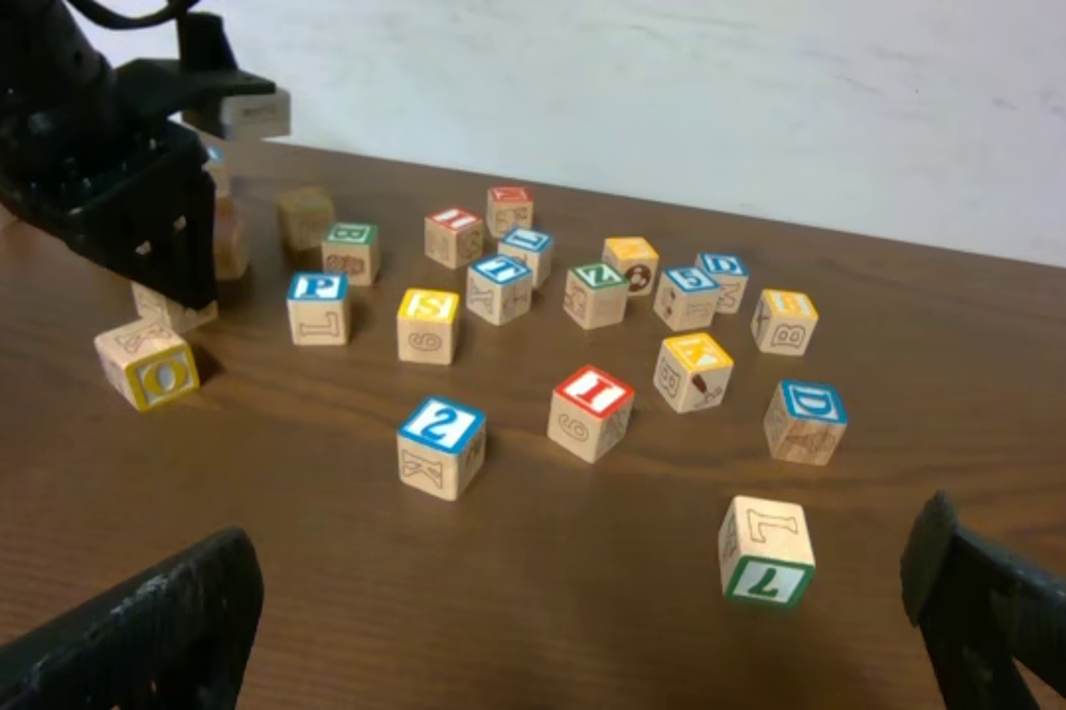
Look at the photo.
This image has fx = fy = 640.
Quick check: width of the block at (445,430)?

4 centimetres

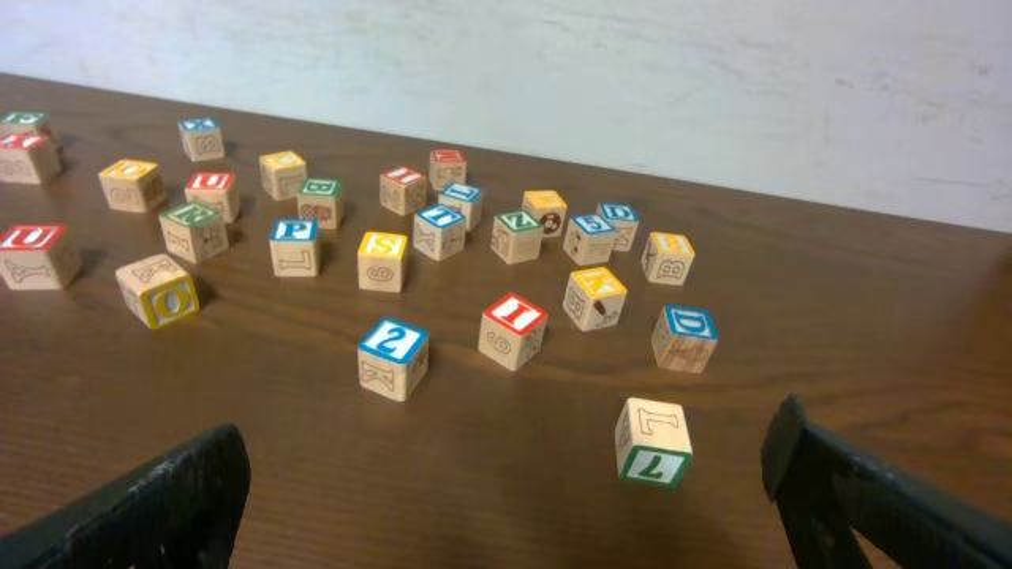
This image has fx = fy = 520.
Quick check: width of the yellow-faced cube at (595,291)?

4 centimetres

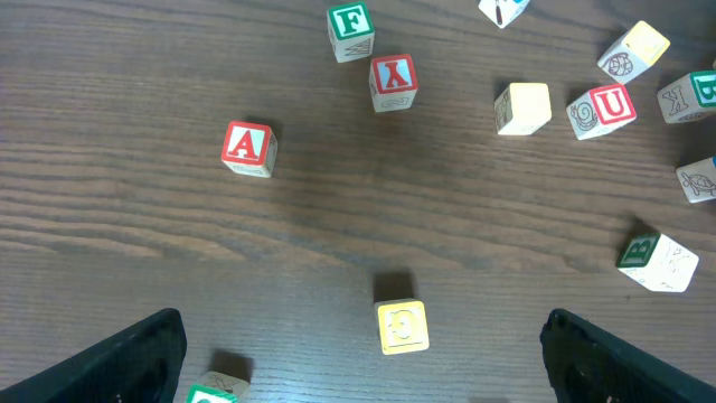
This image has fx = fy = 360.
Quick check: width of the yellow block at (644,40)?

3 centimetres

